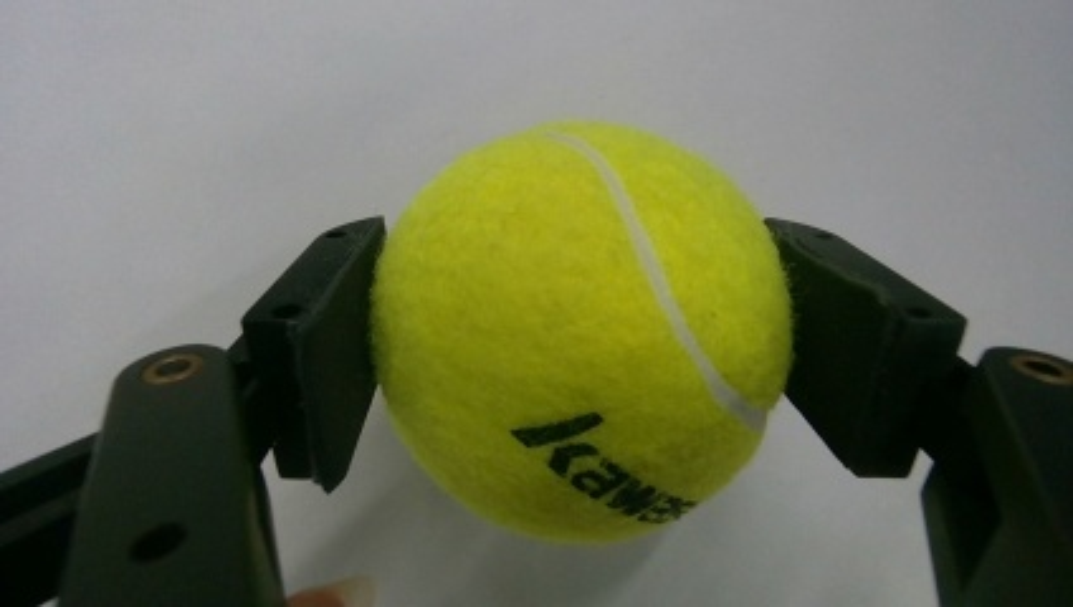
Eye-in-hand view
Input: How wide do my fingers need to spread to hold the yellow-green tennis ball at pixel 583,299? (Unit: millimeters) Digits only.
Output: 66
